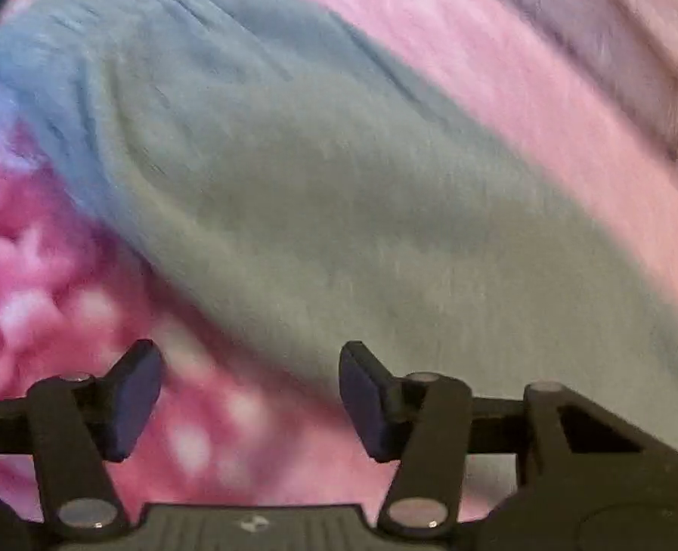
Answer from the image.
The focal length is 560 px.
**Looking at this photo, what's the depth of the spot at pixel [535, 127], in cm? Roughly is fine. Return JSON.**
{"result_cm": 50}

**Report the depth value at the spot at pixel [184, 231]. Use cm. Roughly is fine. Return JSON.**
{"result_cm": 18}

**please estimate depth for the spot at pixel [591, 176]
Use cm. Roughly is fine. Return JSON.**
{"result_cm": 55}

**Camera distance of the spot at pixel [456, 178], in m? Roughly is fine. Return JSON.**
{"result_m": 0.27}

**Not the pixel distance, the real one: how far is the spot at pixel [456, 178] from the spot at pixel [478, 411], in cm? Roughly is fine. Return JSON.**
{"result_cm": 19}

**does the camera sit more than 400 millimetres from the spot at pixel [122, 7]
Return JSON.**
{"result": false}

